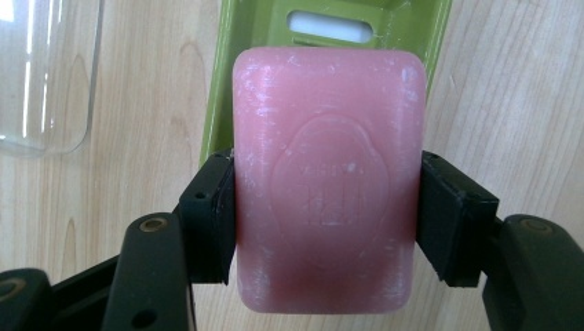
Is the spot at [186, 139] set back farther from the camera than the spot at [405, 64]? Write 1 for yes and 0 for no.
1

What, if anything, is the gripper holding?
The gripper is holding a pink bar of soap between its two black jaws.

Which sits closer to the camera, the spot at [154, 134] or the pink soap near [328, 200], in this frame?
The pink soap near [328, 200].

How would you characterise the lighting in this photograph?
Fairly even, slightly dim lighting

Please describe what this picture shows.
A black two-jaw gripper grasps a pink bar of soap above a green tray-like container on a light wood-grain surface, with a clear plastic object at the upper left.

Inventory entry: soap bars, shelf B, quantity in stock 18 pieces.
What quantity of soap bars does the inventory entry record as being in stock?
18 pieces

